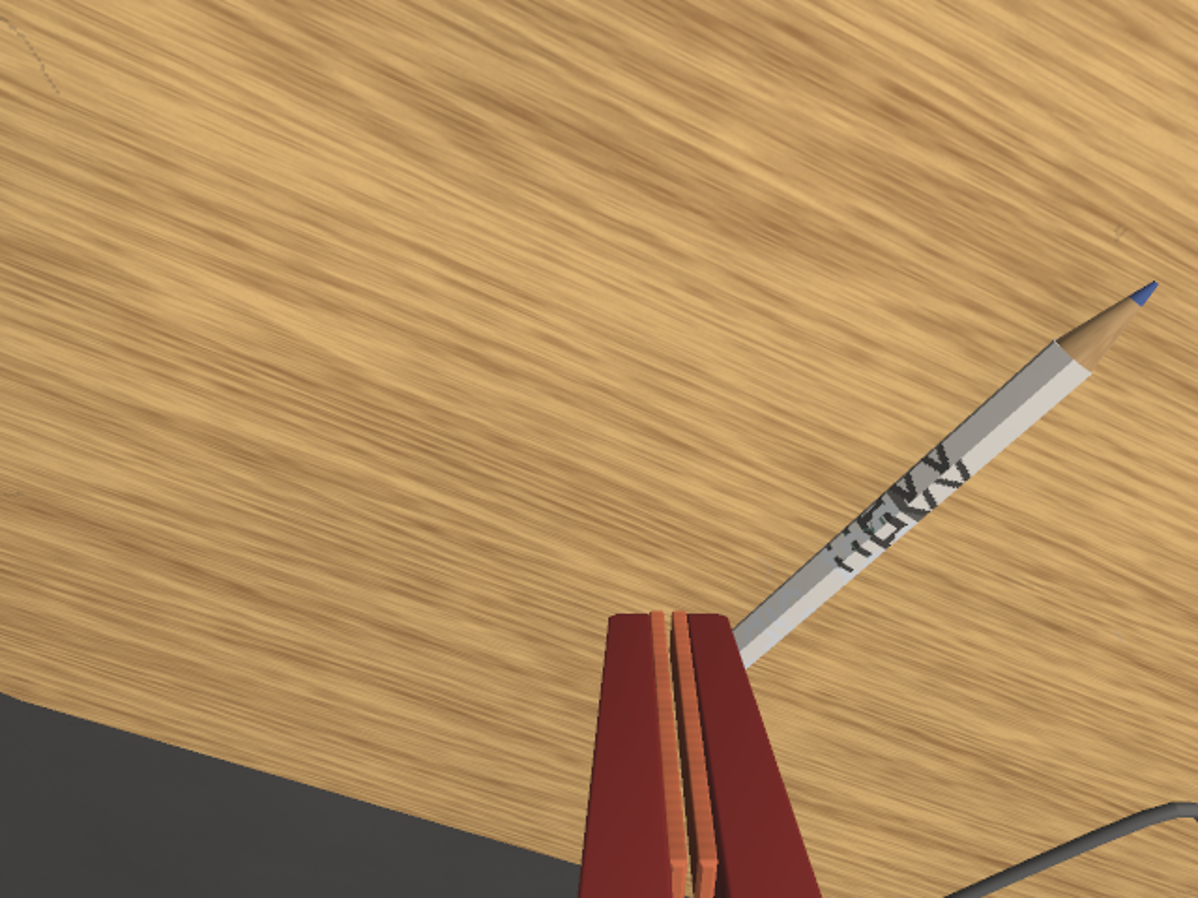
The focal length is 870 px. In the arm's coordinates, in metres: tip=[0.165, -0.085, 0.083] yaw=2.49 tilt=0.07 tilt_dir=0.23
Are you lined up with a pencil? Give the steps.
Pencil: at (938, 474)
Where the gripper would land: (661, 450)
Error right in the image ≈ 0.049 m
Error up in the image ≈ 0.002 m
Image right, in the arm's axes = (cos(yaw), sin(yaw)) = (cos(2.49), sin(2.49)) = (-0.795, 0.606)
Image up, in the arm's axes = (-sin(yaw), cos(yaw)) = (-0.606, -0.795)
Move = error right * image right + error up * image up = 0.049 * (-0.795, 0.606) + 0.002 * (-0.606, -0.795) = (-0.040, 0.028) m
Goal = tip + move = (0.165, -0.085) + (-0.040, 0.028) = (0.125, -0.057) m
Length of the move = sqrt((-0.040)^2 + 0.028^2) = 0.049 m
Lined up (within 0.02 m)? 0.049 >= 0.02, so no
